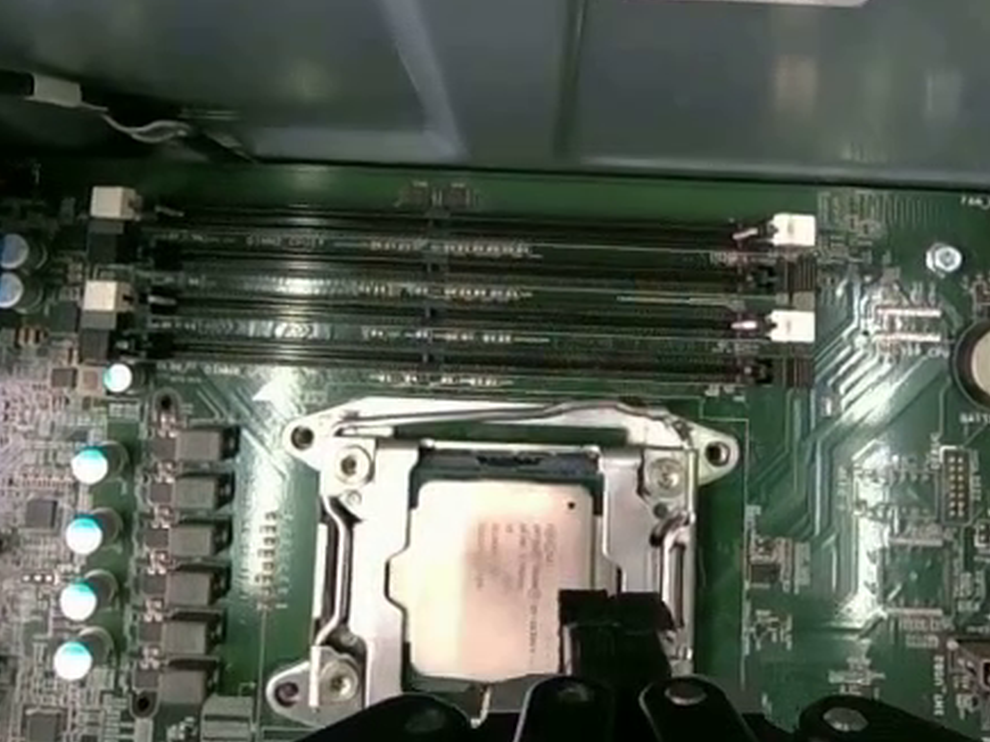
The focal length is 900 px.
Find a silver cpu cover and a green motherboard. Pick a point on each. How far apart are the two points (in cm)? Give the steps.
Silver cpu cover: pixel (465, 508), depth: about 19.5 cm
Green motherboard: pixel (916, 526), depth: about 20.3 cm
Gap across the image: about 10.2 cm
Depth gap = 20.3 - 19.5 = 0.8 cm
Distance = sqrt(gap across the image^2 + depth gap^2) = sqrt(10.2^2 + 0.8^2) = 10.2 cm
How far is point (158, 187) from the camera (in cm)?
21.0
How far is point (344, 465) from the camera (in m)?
0.20
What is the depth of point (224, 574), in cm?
20.0
